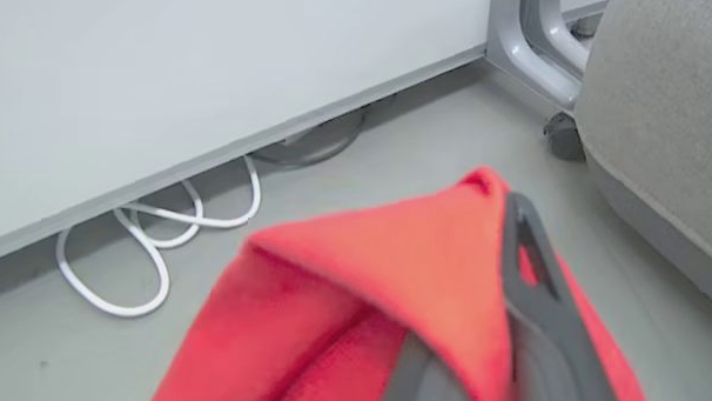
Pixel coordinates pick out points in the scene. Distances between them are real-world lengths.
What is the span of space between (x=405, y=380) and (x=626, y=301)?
1.770ft

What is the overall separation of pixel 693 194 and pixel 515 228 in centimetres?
39.9

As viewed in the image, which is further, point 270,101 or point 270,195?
point 270,195

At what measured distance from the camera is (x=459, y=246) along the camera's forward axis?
0.08 meters

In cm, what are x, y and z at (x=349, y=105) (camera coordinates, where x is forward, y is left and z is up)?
(66.1, 0.7, 10.7)

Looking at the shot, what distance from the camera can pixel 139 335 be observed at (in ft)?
1.88

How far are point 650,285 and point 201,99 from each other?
46.9 cm

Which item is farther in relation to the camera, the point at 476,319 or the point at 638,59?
the point at 638,59

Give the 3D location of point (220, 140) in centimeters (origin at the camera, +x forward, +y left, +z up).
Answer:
(60.8, 12.8, 5.9)

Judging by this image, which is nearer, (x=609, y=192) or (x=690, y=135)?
(x=690, y=135)

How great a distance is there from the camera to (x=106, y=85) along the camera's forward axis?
1.698ft

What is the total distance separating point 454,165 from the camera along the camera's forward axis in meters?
0.68

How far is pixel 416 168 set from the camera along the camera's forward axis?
2.251ft

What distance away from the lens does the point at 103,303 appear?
0.59 meters

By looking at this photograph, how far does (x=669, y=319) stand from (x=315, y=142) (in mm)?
443

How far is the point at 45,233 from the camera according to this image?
57.8 cm

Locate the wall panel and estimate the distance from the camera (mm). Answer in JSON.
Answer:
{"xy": [112, 2], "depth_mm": 477}

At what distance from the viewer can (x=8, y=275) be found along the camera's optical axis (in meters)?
0.64

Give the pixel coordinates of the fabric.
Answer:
[310, 379]
